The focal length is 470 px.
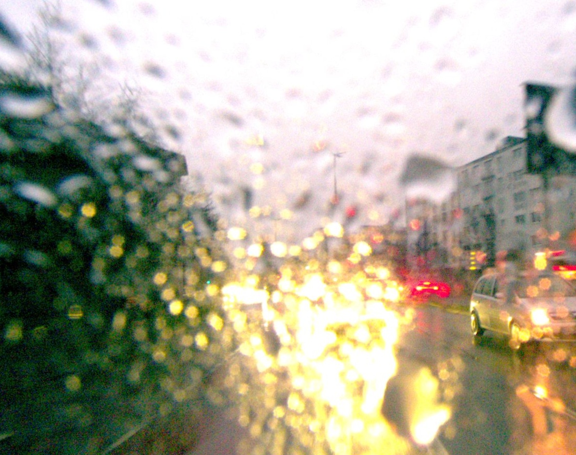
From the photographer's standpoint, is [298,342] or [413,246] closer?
[298,342]

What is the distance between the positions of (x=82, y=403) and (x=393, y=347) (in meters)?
7.05

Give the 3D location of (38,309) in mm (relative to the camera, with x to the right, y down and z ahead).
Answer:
(-8000, 2851, 17279)

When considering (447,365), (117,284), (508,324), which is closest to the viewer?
(447,365)

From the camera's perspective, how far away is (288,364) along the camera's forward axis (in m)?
9.44

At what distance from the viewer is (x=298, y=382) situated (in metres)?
7.65

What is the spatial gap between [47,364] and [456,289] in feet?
191

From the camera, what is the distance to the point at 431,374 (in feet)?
24.9

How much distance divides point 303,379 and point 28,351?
9.23m

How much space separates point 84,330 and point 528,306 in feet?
53.0

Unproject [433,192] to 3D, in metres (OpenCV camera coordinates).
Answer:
(24.48, -5.83, 76.41)

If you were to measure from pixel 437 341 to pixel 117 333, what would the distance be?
11.0 m

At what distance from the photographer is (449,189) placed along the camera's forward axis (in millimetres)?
71553

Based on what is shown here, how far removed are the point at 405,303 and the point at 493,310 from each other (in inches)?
703

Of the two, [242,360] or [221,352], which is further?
[221,352]

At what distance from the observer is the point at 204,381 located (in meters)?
8.52

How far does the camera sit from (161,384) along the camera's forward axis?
28.0 feet

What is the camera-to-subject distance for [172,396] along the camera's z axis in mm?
7585

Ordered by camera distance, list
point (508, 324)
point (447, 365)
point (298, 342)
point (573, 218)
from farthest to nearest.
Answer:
point (298, 342) > point (573, 218) > point (508, 324) > point (447, 365)

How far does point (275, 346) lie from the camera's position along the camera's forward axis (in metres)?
12.4

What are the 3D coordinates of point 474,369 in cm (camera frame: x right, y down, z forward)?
(326, 245, 754)

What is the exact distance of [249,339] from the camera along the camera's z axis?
14518mm

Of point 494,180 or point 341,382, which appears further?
point 494,180
